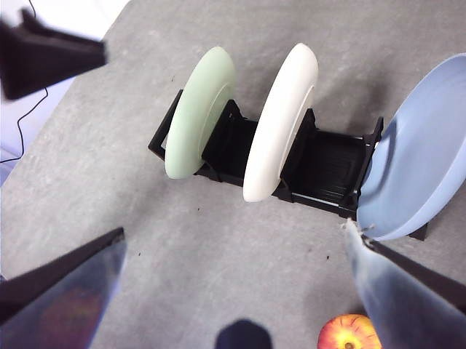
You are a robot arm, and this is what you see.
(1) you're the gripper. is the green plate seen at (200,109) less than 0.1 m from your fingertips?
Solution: nope
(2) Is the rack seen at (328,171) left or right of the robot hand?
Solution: right
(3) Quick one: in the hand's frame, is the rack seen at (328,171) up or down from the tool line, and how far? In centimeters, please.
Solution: down 9.1 cm
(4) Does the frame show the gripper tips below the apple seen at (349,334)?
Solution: nope
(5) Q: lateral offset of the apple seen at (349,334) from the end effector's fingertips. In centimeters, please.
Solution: right 10.8 cm
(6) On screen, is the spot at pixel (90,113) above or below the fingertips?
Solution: above
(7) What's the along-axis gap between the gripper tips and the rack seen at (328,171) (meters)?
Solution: 0.314 m
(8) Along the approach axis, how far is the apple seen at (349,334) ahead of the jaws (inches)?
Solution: 5.0 in
